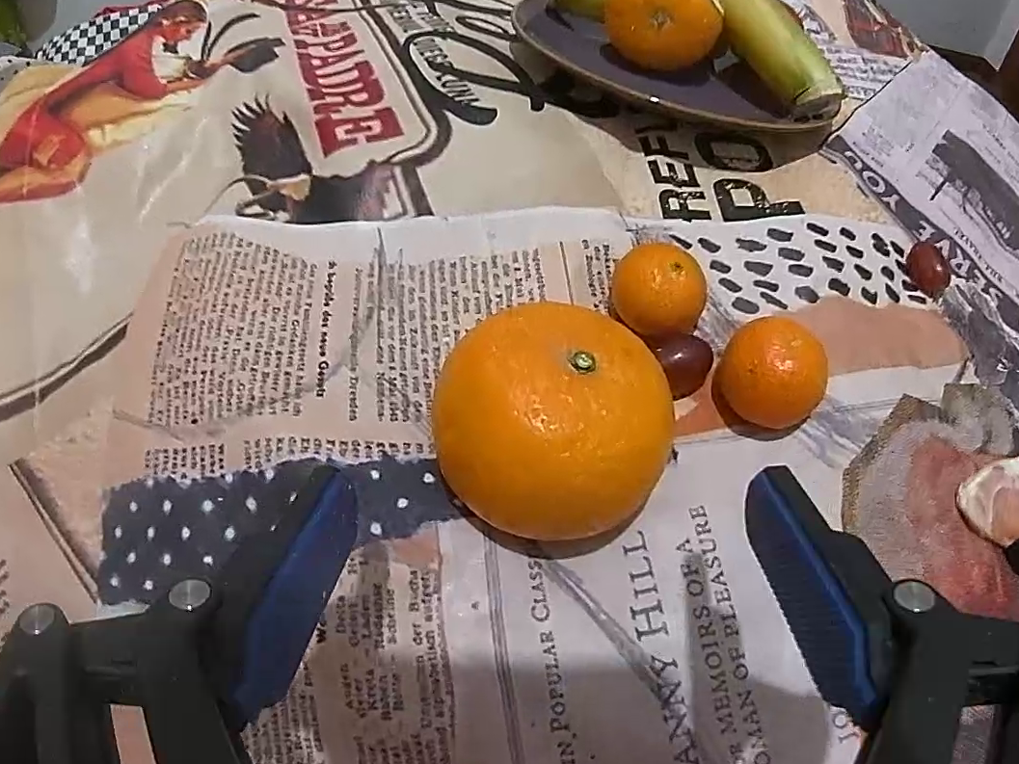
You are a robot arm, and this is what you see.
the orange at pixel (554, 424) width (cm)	6.2
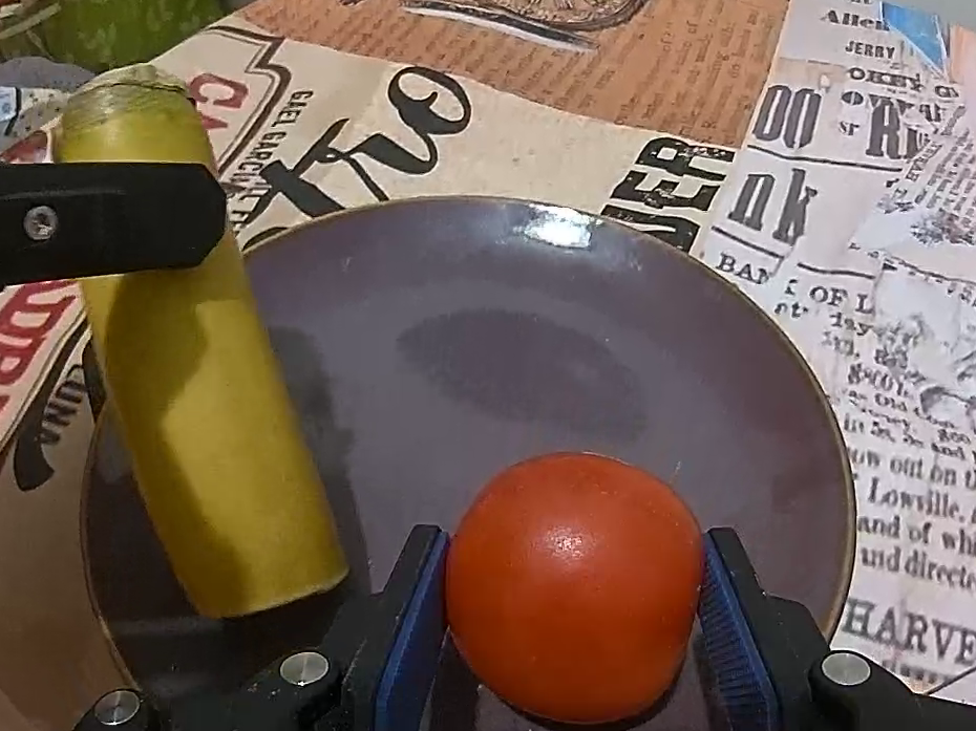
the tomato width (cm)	4.3
